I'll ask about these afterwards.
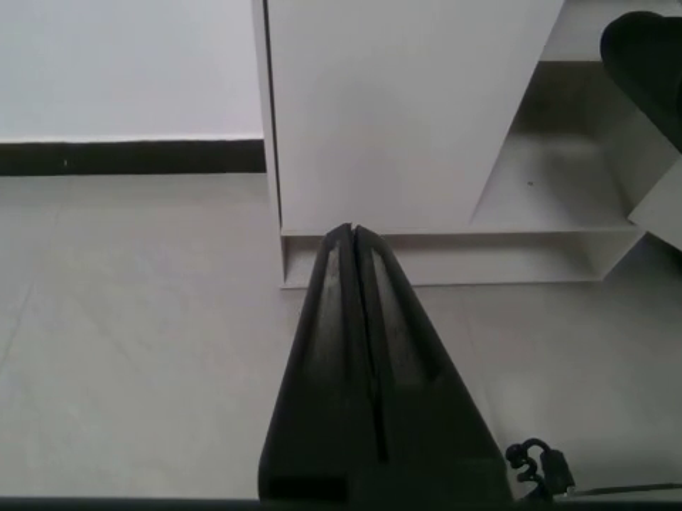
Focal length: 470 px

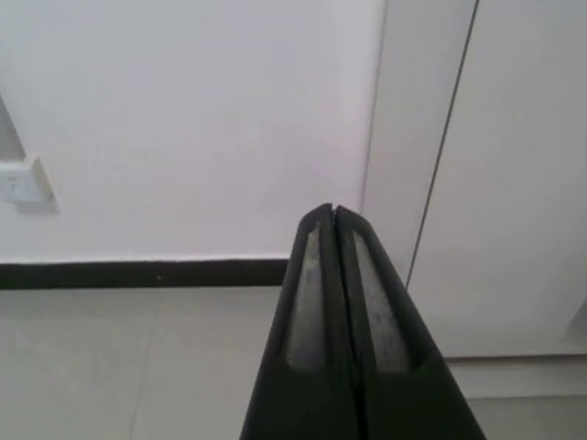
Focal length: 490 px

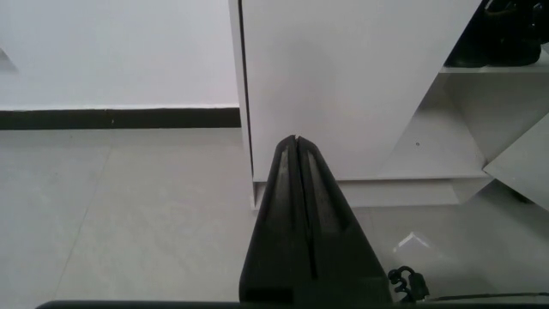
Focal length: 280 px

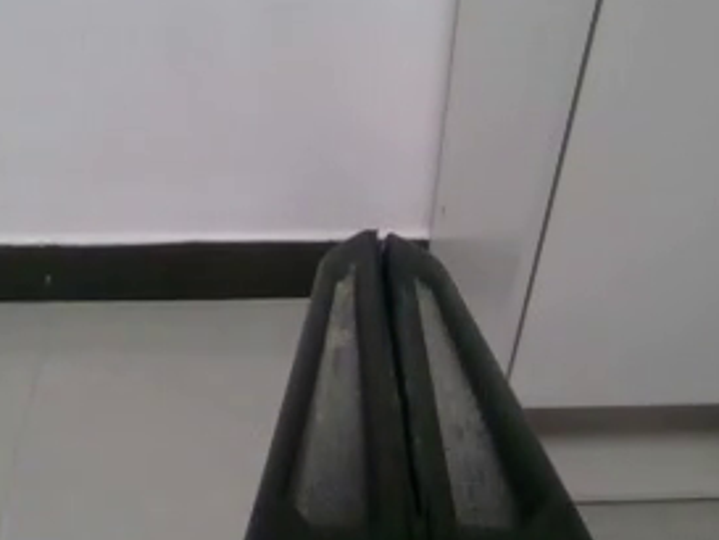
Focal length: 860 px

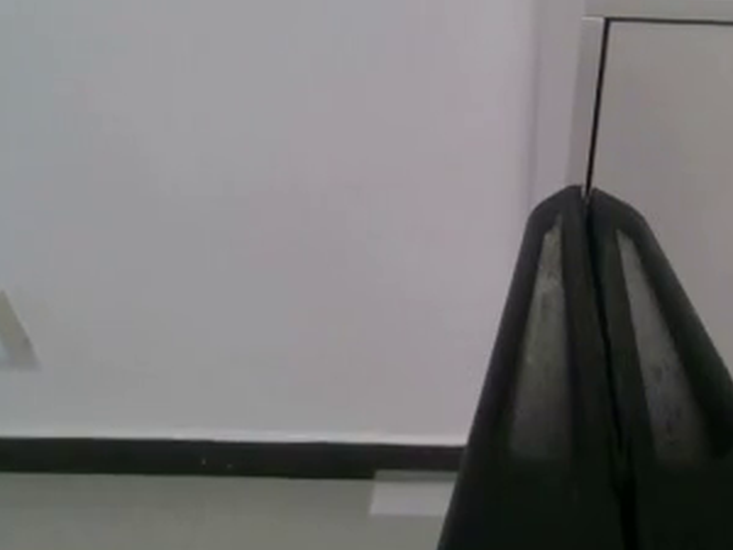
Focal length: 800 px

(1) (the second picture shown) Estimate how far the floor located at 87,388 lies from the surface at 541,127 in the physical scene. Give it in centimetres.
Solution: 80.9 cm.
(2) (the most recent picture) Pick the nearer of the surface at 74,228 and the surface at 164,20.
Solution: The surface at 164,20.
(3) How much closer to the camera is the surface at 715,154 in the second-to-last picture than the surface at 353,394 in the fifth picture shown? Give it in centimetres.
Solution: 44.4 cm.
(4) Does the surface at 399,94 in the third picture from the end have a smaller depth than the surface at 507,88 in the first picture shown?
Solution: Yep.
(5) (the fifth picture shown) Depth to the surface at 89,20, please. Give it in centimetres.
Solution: 70.0 cm.
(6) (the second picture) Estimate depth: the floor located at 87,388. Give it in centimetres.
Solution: 84.3 cm.
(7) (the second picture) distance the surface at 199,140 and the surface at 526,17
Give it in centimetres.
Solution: 52.6 cm.
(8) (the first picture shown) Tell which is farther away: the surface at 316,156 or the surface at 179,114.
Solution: The surface at 179,114.
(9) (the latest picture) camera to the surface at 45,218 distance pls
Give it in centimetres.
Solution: 84.5 cm.
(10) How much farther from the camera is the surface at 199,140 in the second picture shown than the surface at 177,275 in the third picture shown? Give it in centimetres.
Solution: 20.1 cm.
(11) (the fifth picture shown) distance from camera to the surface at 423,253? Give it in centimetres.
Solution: 81.2 cm.
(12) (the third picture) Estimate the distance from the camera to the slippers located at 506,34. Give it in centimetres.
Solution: 46.7 cm.
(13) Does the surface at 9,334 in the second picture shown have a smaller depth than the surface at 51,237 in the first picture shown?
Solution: Nope.
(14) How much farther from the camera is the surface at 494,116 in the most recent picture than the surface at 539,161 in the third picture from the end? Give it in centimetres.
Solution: 19.4 cm.
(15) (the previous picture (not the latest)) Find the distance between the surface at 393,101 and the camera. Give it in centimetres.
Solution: 80.4 cm.
